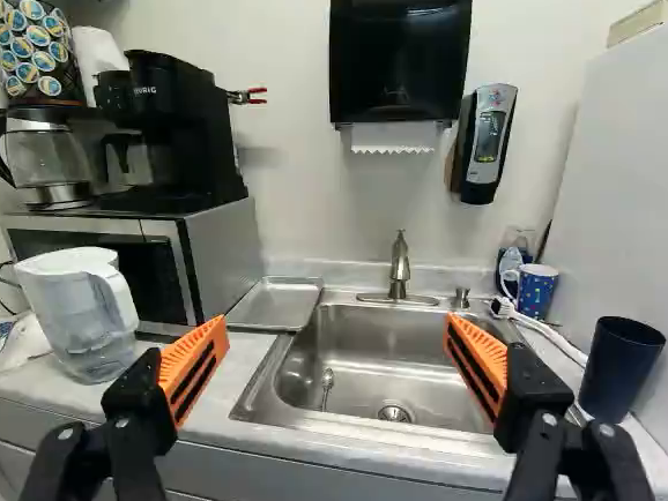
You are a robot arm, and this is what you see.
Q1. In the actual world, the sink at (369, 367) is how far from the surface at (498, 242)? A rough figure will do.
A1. Approx. 22 in

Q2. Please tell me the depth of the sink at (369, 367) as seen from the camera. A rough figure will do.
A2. Approx. 34 in

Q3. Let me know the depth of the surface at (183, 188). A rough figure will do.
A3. Approx. 27 in

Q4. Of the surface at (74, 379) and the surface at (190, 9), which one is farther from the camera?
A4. The surface at (190, 9)

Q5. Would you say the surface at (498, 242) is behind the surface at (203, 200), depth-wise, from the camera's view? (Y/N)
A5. Y

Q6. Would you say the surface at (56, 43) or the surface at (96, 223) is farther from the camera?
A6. The surface at (56, 43)

